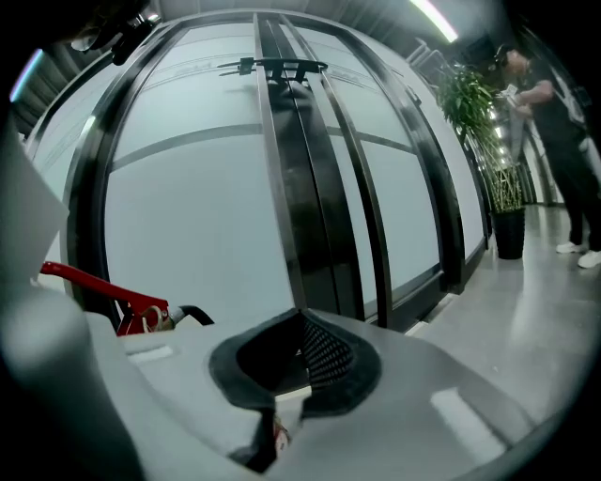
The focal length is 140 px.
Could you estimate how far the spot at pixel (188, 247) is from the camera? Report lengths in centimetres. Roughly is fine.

30 centimetres.

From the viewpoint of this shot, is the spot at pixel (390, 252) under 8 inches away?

No.

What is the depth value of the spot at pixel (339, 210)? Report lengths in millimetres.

419 millimetres.

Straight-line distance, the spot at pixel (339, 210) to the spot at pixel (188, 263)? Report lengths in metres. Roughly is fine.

0.44 metres.

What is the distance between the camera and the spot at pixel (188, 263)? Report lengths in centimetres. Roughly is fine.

30 centimetres.

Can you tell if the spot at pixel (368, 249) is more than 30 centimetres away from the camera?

Yes.

